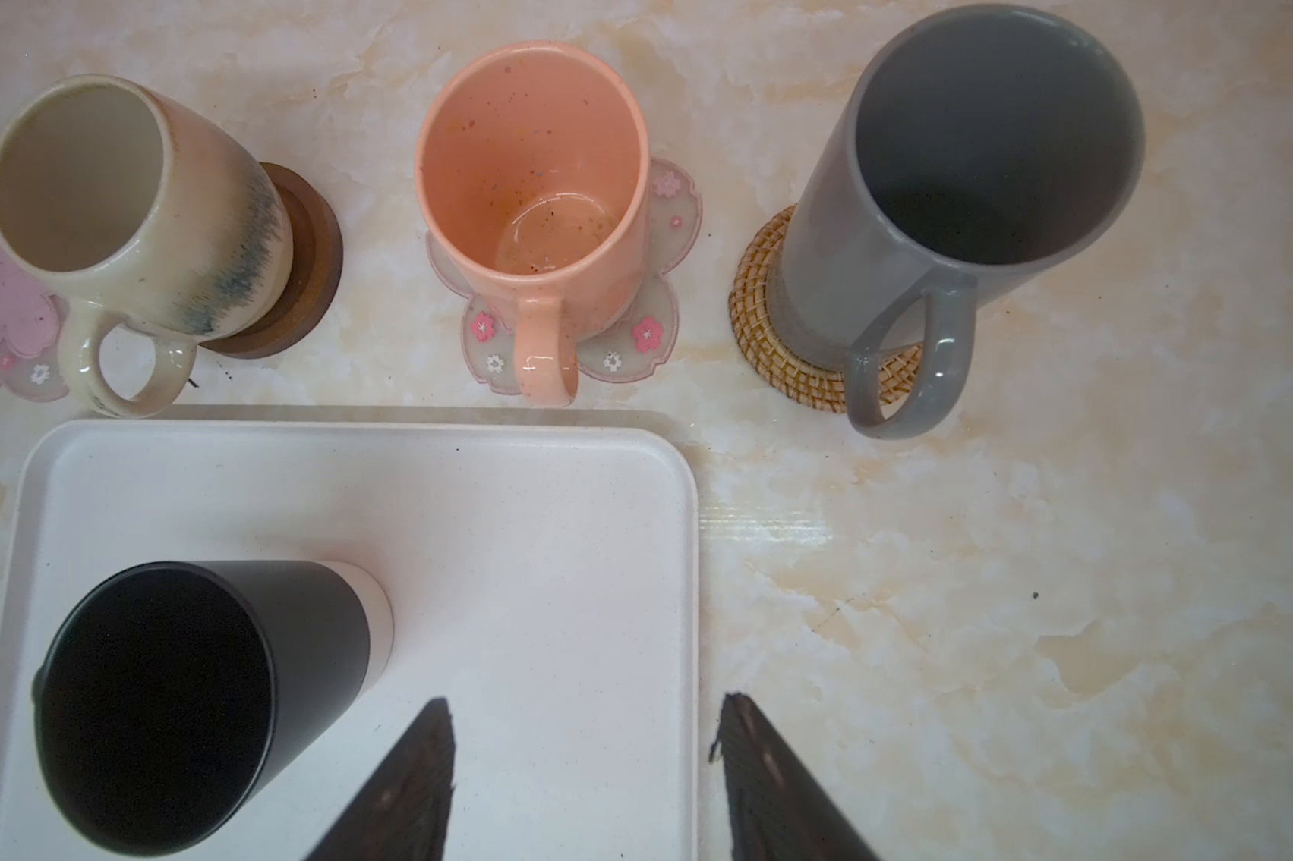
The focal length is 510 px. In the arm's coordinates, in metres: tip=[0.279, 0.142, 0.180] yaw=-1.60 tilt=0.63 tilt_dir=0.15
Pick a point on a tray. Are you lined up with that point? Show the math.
Tray: pixel (520, 488)
Where the gripper would land if lowered vertically: (620, 597)
Gap right in the image ≈ -0.052 m
Gap up in the image ≈ 0.052 m
Image right, in the arm's axes = (cos(yaw), sin(yaw)) = (cos(-1.60), sin(-1.60)) = (-0.029, -1.000)
Image up, in the arm's axes = (-sin(yaw), cos(yaw)) = (1.000, -0.029)
Move = gap right × image right + gap up × image up = -0.052 × (-0.029, -1.000) + 0.052 × (1.000, -0.029) = (0.054, 0.050) m
New position = tip + move = (0.279, 0.142) + (0.054, 0.050) = (0.333, 0.192) m
Length of the move = √(0.054² + 0.050²) = 0.074 m
Lined up (within 0.02 m)? 0.074 ≥ 0.02, so no
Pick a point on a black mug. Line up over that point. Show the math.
Black mug: pixel (165, 710)
Where the gripper would land if lowered vertically: (620, 597)
Gap right in the image ≈ -0.181 m
Gap up in the image ≈ -0.035 m
Image right, in the arm's axes = (cos(yaw), sin(yaw)) = (cos(-1.60), sin(-1.60)) = (-0.029, -1.000)
Image up, in the arm's axes = (-sin(yaw), cos(yaw)) = (1.000, -0.029)
Move = gap right × image right + gap up × image up = -0.181 × (-0.029, -1.000) + (-0.035) × (1.000, -0.029) = (-0.030, 0.182) m
New position = tip + move = (0.279, 0.142) + (-0.030, 0.182) = (0.249, 0.324) m
Length of the move = √((-0.030)² + 0.182²) = 0.184 m
Lined up before the move (within 0.02 m)? 0.184 ≥ 0.02, so no
